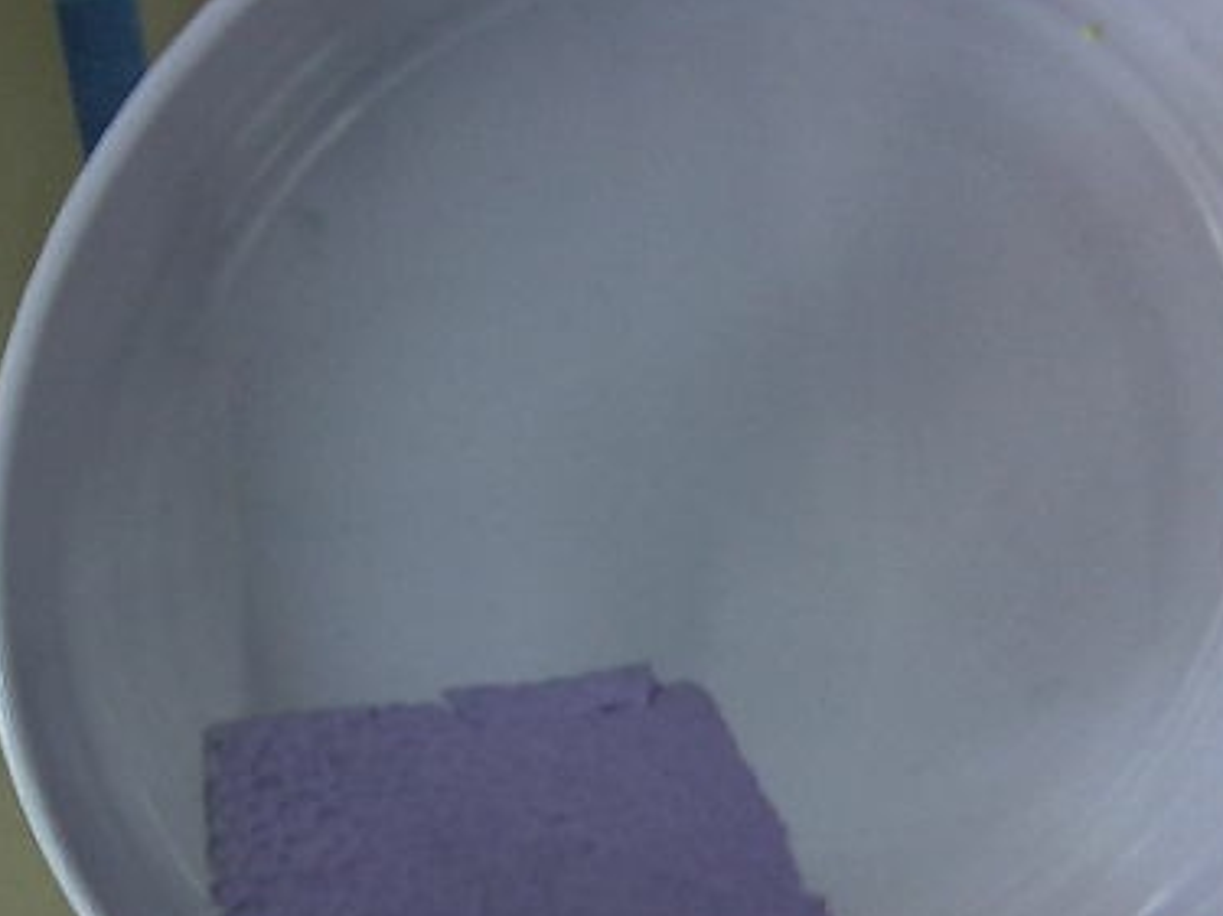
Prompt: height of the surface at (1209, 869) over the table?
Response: Approx. 19 mm

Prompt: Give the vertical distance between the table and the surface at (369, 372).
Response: Approx. 0 mm

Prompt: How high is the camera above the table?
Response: Approx. 204 mm

